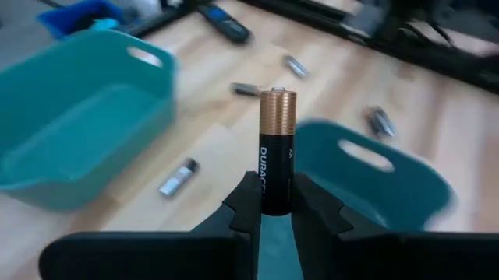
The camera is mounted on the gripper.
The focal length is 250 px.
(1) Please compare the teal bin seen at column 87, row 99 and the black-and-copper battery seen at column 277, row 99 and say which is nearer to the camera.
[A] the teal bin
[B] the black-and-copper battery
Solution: [B] the black-and-copper battery
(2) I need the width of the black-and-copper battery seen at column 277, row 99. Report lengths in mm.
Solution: 13 mm
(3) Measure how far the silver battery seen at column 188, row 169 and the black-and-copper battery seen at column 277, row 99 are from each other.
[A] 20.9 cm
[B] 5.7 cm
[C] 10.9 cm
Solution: [A] 20.9 cm
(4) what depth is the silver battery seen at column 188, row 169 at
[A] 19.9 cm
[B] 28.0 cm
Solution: [B] 28.0 cm
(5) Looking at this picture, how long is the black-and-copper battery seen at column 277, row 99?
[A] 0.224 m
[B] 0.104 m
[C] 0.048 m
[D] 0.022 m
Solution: [C] 0.048 m
